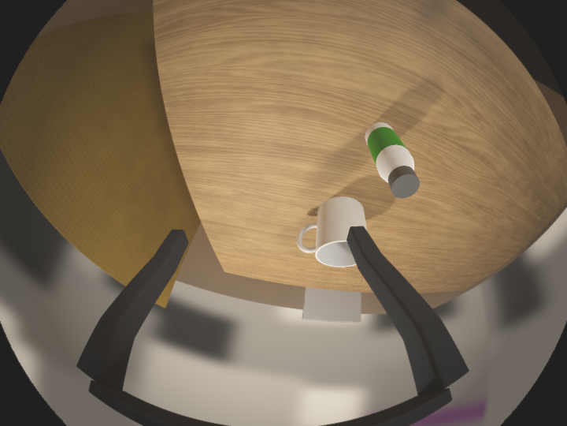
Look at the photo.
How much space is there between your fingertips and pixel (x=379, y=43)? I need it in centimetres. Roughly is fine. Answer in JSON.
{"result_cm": 23}
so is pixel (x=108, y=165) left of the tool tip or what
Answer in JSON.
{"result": true}
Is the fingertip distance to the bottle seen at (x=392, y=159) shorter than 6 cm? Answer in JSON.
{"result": false}
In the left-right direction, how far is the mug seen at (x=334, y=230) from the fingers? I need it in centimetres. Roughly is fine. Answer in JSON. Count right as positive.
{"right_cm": 9}
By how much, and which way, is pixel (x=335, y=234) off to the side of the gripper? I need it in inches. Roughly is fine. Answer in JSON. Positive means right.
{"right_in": 4}
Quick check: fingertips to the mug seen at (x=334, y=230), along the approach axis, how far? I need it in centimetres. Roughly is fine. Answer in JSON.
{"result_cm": 12}
